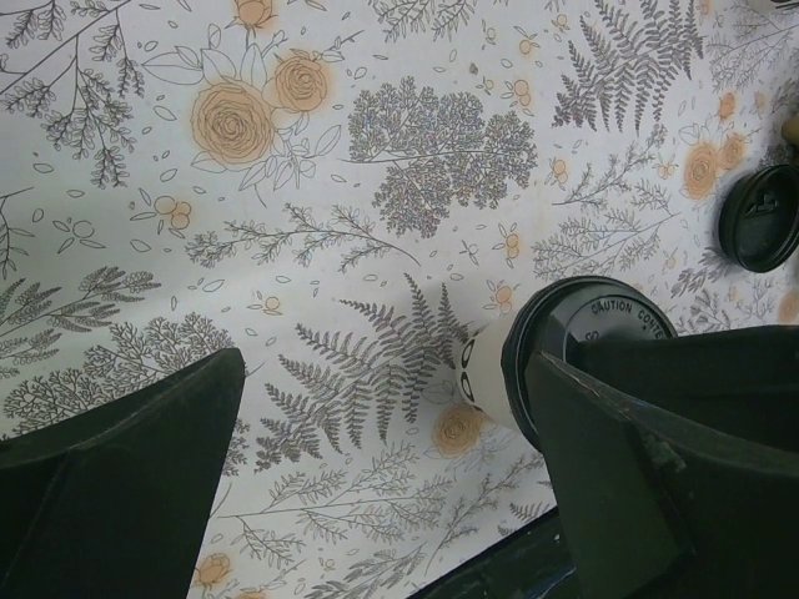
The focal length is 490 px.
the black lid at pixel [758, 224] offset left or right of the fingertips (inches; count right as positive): 13
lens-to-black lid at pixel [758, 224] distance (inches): 17
